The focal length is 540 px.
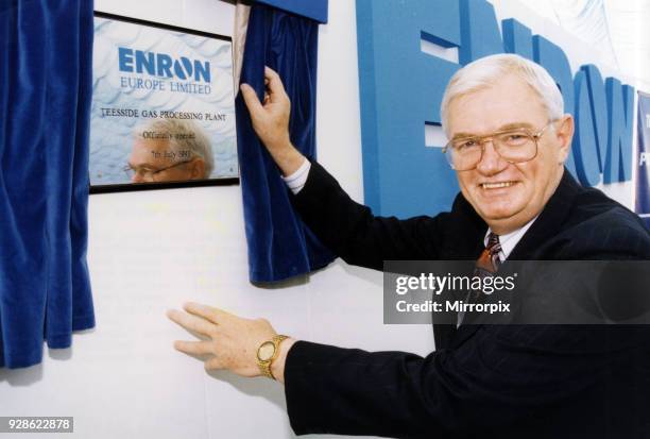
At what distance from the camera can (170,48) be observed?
45.5 inches

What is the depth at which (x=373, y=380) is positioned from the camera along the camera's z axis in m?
0.97

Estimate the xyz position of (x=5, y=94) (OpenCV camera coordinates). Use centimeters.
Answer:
(-51, -20, 86)

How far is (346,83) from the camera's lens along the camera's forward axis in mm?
1606

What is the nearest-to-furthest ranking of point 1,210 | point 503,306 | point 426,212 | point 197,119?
point 1,210, point 503,306, point 197,119, point 426,212

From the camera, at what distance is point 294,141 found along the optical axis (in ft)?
4.55

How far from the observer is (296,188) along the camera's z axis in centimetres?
138

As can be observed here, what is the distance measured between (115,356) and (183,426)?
24 cm

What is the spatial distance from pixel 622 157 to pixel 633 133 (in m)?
0.51

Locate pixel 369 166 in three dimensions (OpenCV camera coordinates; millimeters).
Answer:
(132, -159, 1627)

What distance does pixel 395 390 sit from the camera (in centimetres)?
96

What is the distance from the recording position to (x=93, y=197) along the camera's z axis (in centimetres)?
105

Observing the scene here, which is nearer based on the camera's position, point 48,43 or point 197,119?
point 48,43

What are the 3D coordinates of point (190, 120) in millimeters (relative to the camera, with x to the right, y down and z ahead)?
(-294, -216, 1189)

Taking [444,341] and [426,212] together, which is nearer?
[444,341]

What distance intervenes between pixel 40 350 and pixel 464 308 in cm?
86

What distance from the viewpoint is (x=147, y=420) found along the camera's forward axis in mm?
1143

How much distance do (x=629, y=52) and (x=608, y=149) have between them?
121cm

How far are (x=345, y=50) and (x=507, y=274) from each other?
0.85 m

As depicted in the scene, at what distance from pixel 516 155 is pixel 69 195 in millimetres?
869

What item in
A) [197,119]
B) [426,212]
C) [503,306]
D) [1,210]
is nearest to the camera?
[1,210]

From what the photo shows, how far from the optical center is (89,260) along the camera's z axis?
3.45 feet

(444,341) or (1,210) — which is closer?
(1,210)
